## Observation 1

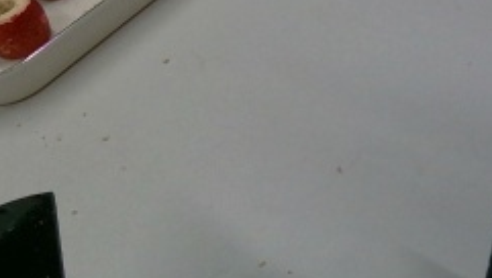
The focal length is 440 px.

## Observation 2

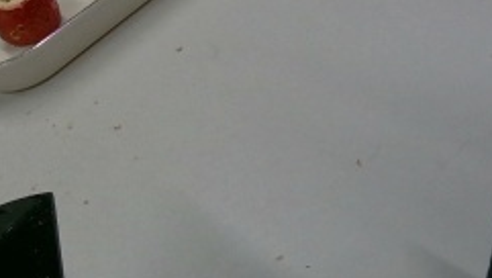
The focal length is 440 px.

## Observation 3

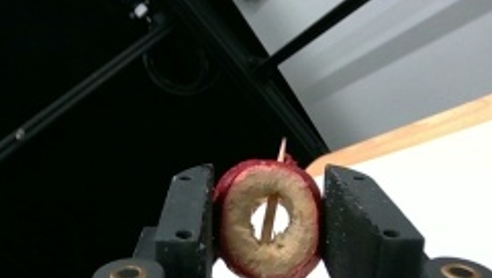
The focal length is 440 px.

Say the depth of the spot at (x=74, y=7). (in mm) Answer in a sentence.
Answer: In this image, the depth of the spot at (x=74, y=7) is roughly 1464 mm.
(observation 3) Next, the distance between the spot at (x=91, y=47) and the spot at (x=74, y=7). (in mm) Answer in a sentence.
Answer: The segment joining the spot at (x=91, y=47) and the spot at (x=74, y=7) has a length of 142 mm.
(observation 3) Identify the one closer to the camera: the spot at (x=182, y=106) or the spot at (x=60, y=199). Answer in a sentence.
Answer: Looking at the spot at (x=182, y=106) and the spot at (x=60, y=199), the camera sits closer to the spot at (x=60, y=199).
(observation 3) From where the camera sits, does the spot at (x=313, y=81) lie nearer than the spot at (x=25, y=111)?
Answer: no
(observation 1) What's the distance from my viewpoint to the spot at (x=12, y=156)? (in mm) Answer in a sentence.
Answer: Relative to the camera, the spot at (x=12, y=156) sits at a depth of 169 mm.
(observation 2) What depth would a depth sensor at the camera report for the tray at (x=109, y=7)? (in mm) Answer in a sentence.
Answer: From the look of it, the tray at (x=109, y=7) is 191 mm from the camera.
